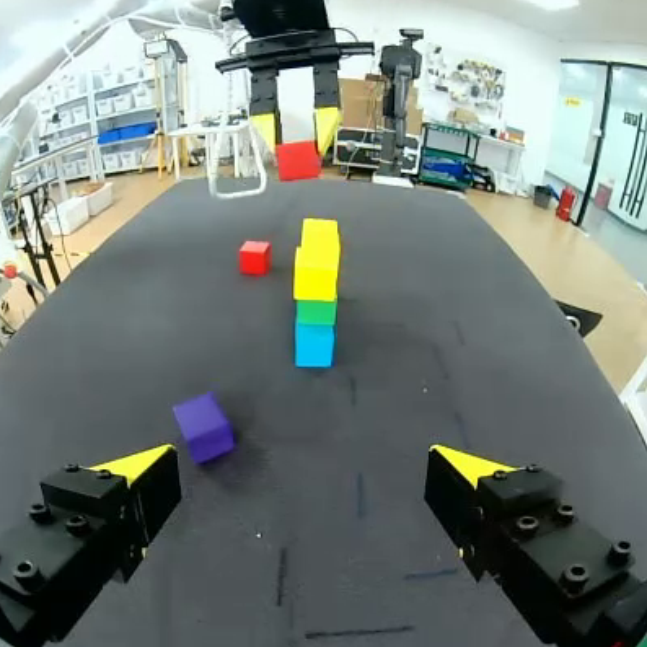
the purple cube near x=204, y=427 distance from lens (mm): 195
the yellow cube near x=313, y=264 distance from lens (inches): 9.5
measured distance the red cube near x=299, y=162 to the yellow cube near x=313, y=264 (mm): 82
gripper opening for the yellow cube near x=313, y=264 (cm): 2.9
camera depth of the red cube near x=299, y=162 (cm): 23.8
